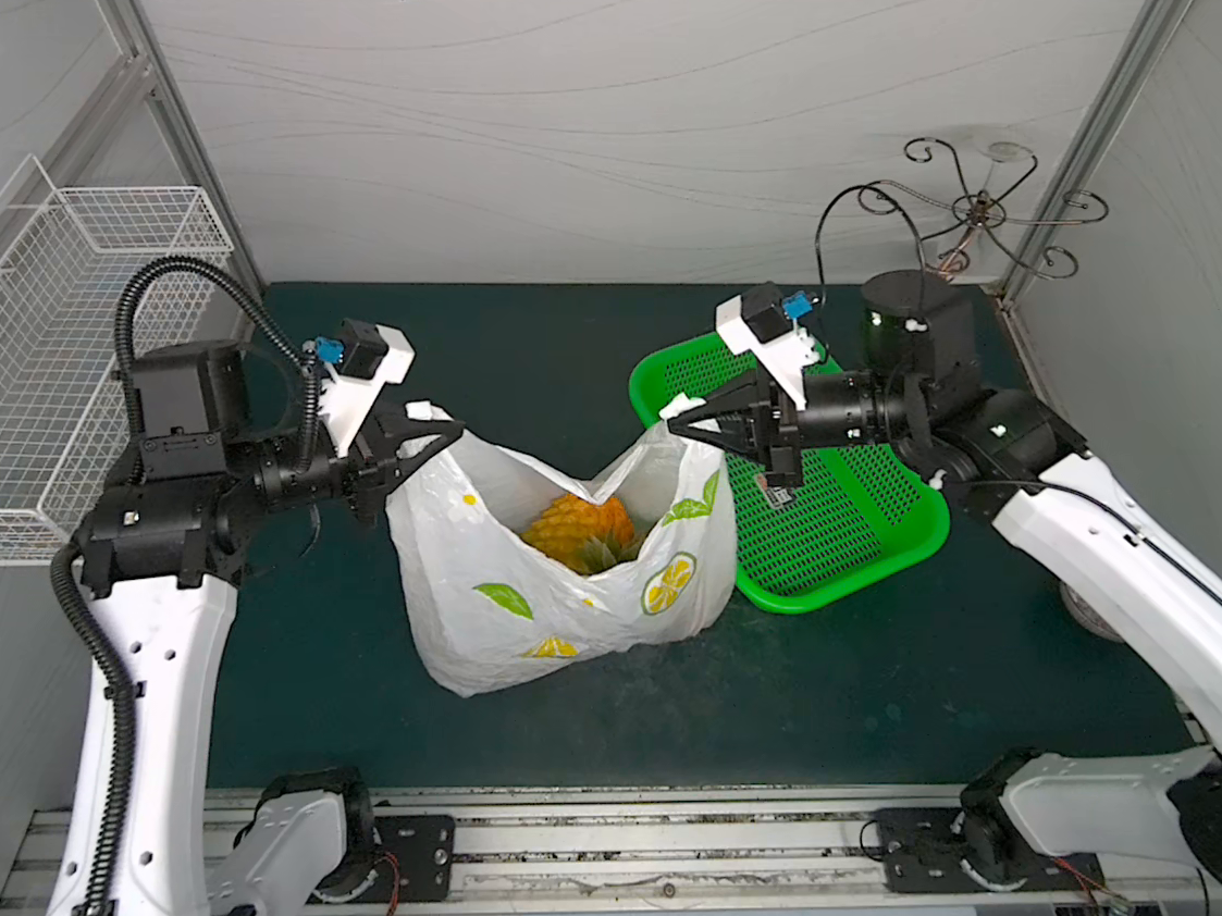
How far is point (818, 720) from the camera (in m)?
0.834
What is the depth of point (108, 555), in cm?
44.3
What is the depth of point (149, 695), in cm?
41.1
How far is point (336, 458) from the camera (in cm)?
56.3
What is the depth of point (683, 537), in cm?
67.3
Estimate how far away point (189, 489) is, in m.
0.465
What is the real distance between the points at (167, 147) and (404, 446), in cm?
67.9
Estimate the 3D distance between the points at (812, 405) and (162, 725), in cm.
44.5
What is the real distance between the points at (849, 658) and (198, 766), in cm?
68.5
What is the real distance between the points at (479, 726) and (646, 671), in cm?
18.5
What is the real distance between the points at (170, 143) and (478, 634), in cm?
75.0
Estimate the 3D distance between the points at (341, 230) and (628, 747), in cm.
79.7
